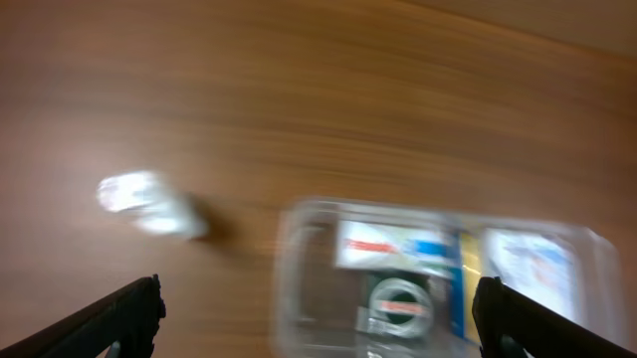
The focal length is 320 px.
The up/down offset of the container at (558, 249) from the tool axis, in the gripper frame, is 135 mm down.
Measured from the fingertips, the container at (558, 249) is 339 mm away.
